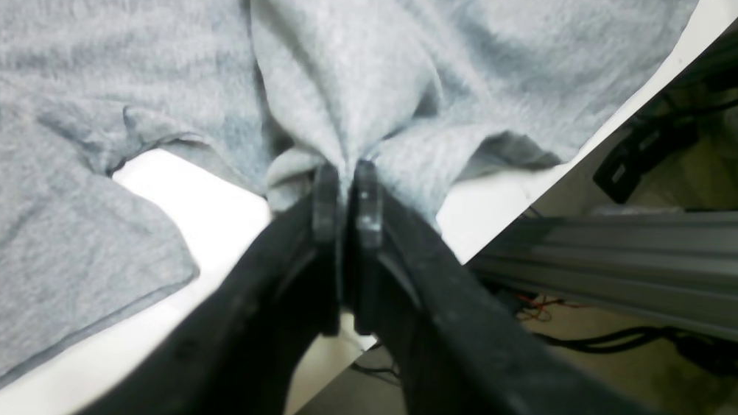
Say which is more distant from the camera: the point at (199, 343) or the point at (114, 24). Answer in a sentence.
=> Measured from the camera, the farther of the point at (199, 343) and the point at (114, 24) is the point at (114, 24).
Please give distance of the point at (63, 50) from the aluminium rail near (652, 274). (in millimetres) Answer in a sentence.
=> The segment joining the point at (63, 50) and the aluminium rail near (652, 274) has a length of 400 mm.
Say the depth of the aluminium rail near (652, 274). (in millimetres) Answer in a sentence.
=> The camera's distance to the aluminium rail near (652, 274) comes out to 307 mm.
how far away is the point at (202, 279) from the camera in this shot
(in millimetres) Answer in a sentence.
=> The distance from the camera to the point at (202, 279) is 218 mm.
